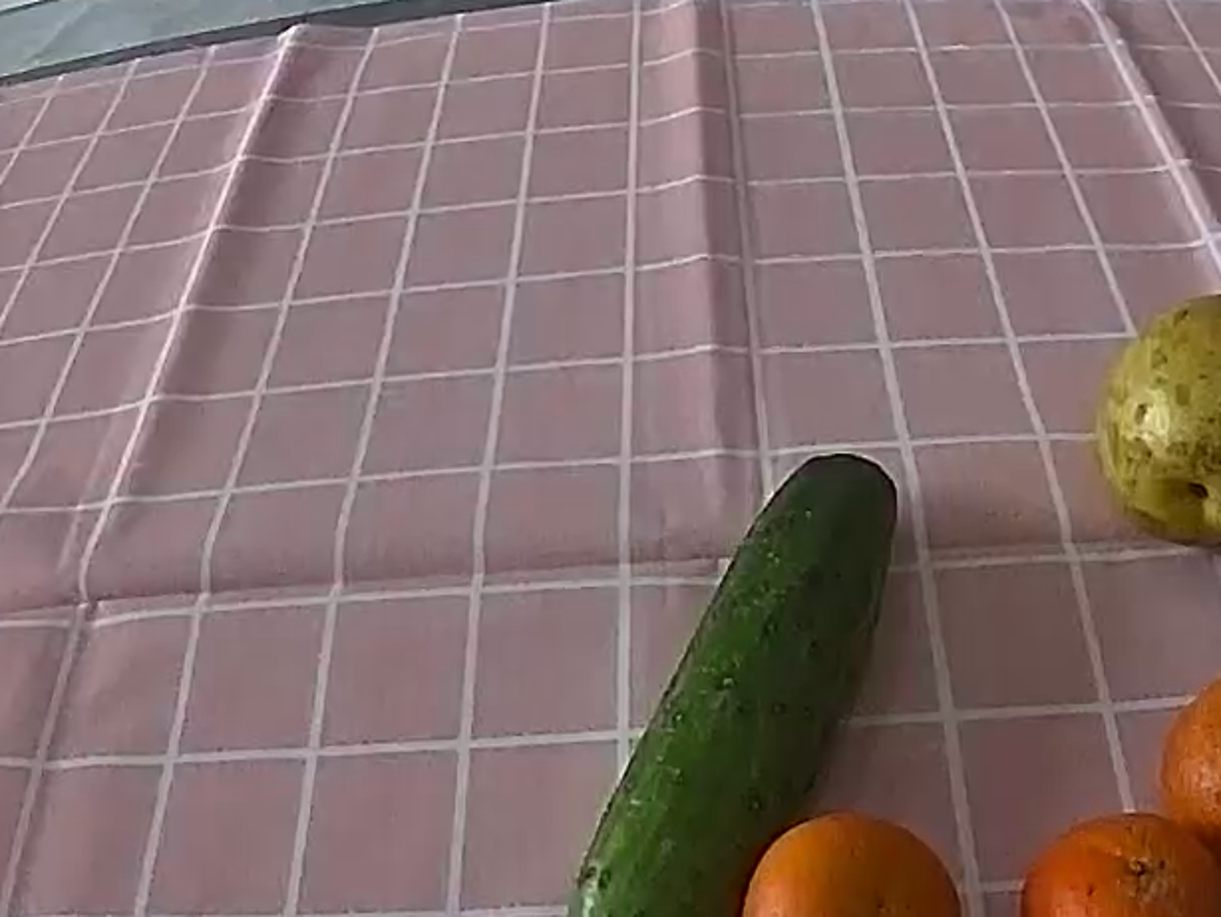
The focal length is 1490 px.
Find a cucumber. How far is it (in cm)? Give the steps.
Location: (728, 756)
Edge pixels: (660, 698), (816, 773)
Apparent size = √((816 − 660)² + (773 − 698)²) = 173 px
Physical size ≈ 3.8 cm
Depth = focal length × physical size / apparent size = 1490 × 3.8 / 173 = 32.7 cm
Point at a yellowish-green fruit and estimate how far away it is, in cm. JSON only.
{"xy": [1216, 406], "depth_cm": 34.3}
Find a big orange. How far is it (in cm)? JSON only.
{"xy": [1126, 900], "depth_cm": 28.4}
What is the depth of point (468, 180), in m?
0.52
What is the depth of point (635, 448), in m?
0.42
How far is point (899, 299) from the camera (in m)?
0.46
